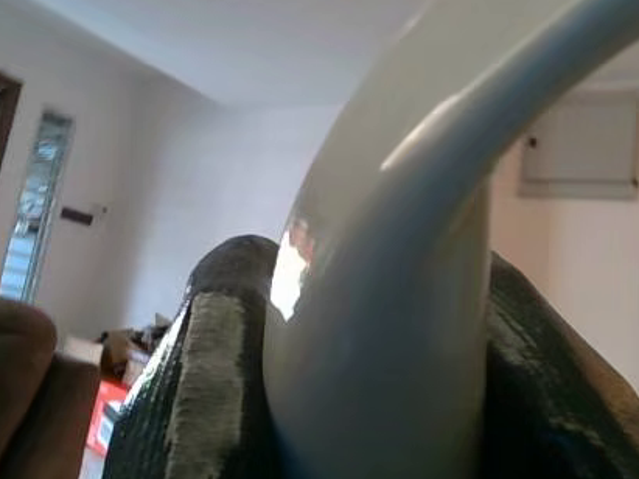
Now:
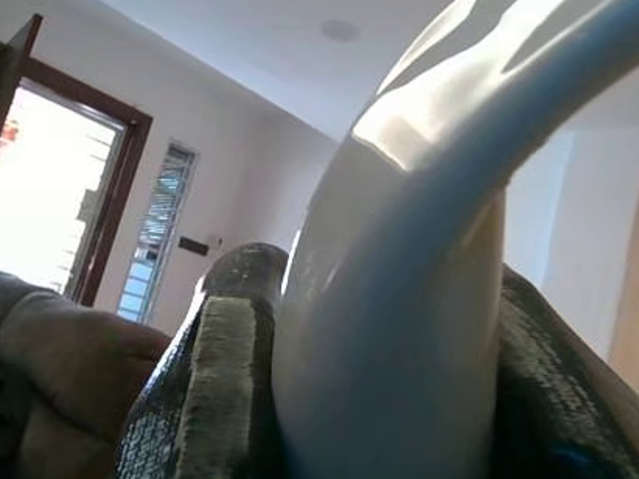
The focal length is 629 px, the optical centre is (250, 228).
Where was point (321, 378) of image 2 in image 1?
on the gripper
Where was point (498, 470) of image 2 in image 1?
on the gripper
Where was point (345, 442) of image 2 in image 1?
on the gripper
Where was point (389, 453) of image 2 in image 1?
on the gripper
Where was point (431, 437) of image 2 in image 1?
on the gripper
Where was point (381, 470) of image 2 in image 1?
on the gripper
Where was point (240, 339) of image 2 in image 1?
on the gripper
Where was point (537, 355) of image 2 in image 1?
on the gripper
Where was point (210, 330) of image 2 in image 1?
on the gripper
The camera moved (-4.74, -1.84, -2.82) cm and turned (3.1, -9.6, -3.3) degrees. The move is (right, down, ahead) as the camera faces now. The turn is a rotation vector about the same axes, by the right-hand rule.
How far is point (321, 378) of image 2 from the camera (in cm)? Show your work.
Match in image 1: it moves with the camera, so can't triangulate
Estimated depth: about 5.7 cm
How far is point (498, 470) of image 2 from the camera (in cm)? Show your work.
Match in image 1: it moves with the camera, so can't triangulate
Estimated depth: about 5.8 cm
